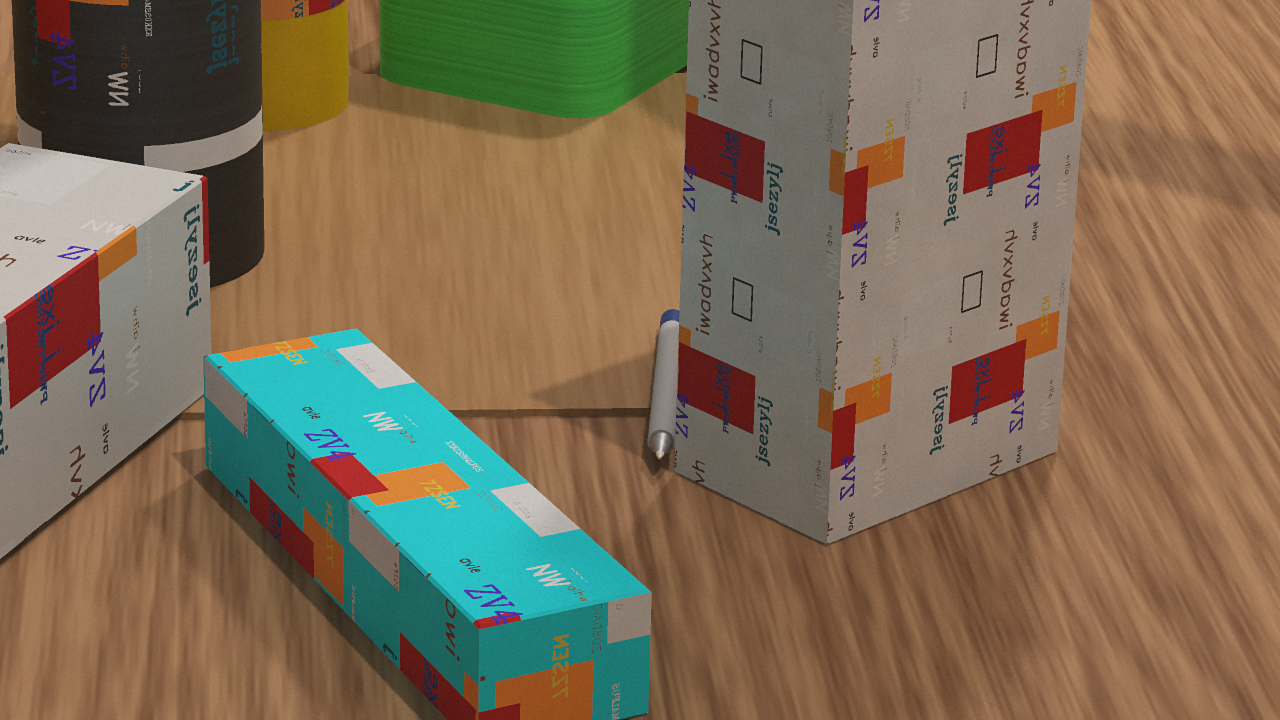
Question: How much distance separates the camera from the box at pixel [426, 534]? Report lengths in centimetres. No need to be exact.
Answer: 95 centimeters.

Question: how far is it the spot at pixel [817, 619] to the pen at pixel [665, 387]
Report lengths in centimetres. No need to be exact.
Answer: 13 centimeters.

Question: By what amount is the spot at pixel [331, 64] deeper than the spot at pixel [817, 619]? Report lengths in centimetres. No need to be exact.
Answer: 32 centimeters.

Question: distance camera the pen at pixel [665, 387]
Report lengths in centimetres. No need to be exact.
Answer: 110 centimeters.

Question: How far apart, point to point, are the spot at pixel [331, 64] and the box at pixel [426, 534]? Report lengths in centimetres. No need to be exact.
Answer: 39 centimeters.

Question: what's the real distance the spot at pixel [993, 124] to the spot at pixel [805, 518]
Report lengths in centimetres. No need to be exact.
Answer: 12 centimeters.

Question: Tell me the distance between the spot at pixel [697, 135] and the spot at pixel [104, 331]. Report lengths in centimetres. No need to be exact.
Answer: 17 centimeters.

